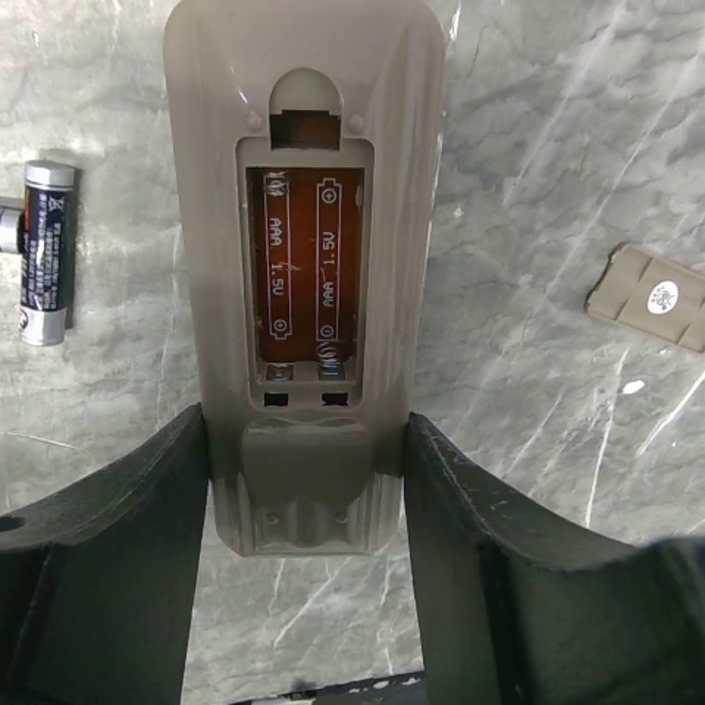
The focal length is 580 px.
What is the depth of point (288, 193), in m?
0.11
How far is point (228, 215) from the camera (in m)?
0.10
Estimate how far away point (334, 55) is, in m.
0.09
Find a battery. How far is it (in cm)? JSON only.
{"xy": [49, 179], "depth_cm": 12.3}
